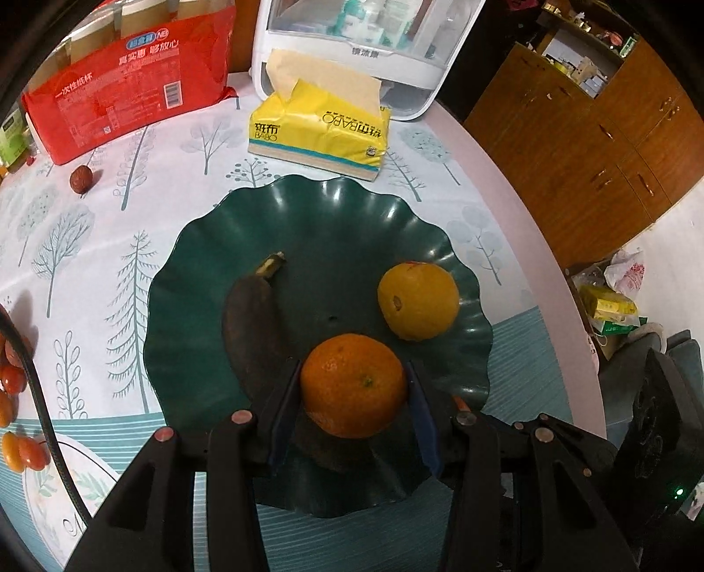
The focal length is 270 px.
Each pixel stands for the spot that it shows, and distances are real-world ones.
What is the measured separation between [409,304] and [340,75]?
0.813 ft

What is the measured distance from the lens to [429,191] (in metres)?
0.281

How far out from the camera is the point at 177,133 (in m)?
0.230

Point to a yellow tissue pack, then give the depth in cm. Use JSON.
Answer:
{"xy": [321, 131], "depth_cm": 21.0}

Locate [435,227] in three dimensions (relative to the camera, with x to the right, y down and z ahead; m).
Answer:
(0.073, -0.061, 0.218)

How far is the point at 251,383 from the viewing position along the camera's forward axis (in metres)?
0.130

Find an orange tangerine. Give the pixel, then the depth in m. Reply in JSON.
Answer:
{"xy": [352, 392], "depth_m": 0.096}

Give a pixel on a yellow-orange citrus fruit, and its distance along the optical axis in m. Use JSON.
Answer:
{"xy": [417, 302], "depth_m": 0.163}

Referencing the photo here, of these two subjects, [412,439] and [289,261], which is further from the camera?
[289,261]

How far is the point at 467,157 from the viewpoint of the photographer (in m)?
0.350

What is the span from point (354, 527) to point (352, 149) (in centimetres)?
30.7

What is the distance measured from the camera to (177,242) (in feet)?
0.504

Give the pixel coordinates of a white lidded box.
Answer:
(352, 52)

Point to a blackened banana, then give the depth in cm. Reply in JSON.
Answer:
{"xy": [252, 324], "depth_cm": 14.2}

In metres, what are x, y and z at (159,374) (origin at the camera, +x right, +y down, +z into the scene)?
(-0.110, 0.044, 0.124)

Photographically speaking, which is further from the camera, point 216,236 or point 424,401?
point 216,236

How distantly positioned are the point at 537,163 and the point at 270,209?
175.6 centimetres

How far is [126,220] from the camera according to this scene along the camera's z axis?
17.5cm

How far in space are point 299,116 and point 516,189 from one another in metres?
1.752

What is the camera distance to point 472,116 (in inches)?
61.06

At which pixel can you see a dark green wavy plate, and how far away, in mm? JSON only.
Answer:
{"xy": [335, 193], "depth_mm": 212}

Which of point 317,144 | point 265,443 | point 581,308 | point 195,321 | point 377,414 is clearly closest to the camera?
point 265,443

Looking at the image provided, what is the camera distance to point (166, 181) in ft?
0.660
